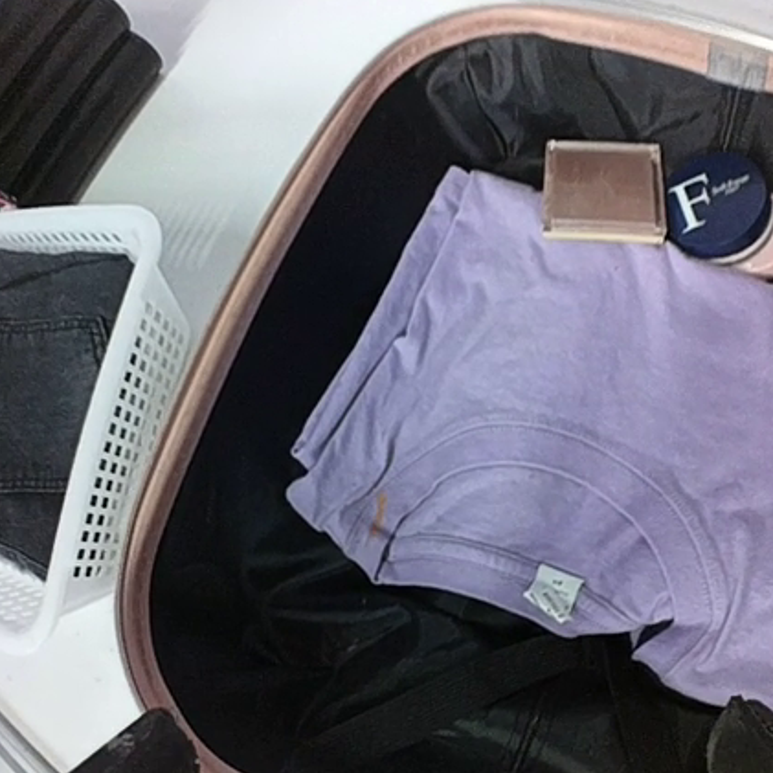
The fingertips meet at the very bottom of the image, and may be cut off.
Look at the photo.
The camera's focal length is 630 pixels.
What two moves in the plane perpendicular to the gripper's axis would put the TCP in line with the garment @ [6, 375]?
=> 30.4 cm to the left; 3.4 cm down.
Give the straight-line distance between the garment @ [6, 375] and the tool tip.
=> Approx. 41.3 cm.
